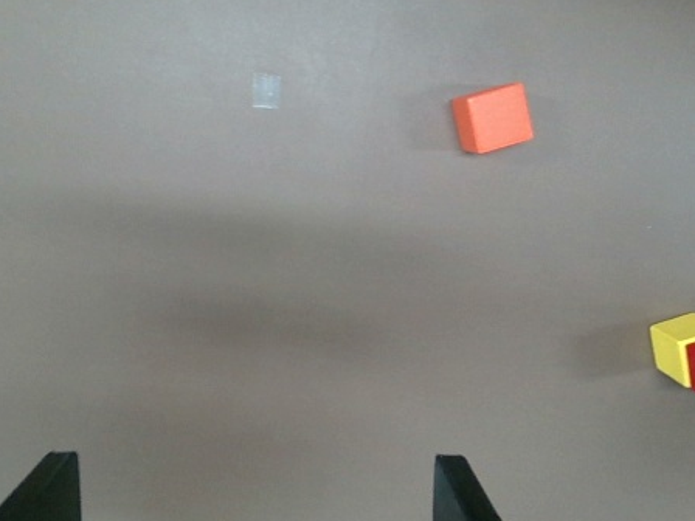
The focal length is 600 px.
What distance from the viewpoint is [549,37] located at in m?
0.558

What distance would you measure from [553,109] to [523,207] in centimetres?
9.5

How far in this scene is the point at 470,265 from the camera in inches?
23.57

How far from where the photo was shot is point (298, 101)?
1.785ft

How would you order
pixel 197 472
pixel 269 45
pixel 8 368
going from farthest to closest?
pixel 197 472
pixel 8 368
pixel 269 45

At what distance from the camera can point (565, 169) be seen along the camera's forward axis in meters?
0.588

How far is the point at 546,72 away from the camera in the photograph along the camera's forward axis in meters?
0.565

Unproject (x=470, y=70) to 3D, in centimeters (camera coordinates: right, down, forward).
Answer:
(11.2, -17.5, 55.6)

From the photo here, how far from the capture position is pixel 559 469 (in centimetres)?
66.0

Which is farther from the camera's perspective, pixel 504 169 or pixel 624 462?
pixel 624 462

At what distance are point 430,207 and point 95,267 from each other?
32.5 cm

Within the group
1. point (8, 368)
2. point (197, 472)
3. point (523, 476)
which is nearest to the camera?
point (8, 368)

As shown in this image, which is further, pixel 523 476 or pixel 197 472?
pixel 523 476

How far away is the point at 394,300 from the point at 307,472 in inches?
7.99

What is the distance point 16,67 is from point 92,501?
0.436 meters

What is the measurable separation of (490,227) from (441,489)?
18.49 inches

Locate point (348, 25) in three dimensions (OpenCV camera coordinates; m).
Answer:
(0.000, -0.211, 0.534)

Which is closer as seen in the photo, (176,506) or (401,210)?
(401,210)

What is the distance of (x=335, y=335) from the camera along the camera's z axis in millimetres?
598

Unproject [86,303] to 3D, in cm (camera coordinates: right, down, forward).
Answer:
(-25.2, 4.1, 56.2)

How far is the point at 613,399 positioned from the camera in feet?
2.129

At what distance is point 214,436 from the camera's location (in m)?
0.607

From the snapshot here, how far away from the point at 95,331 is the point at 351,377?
257 millimetres
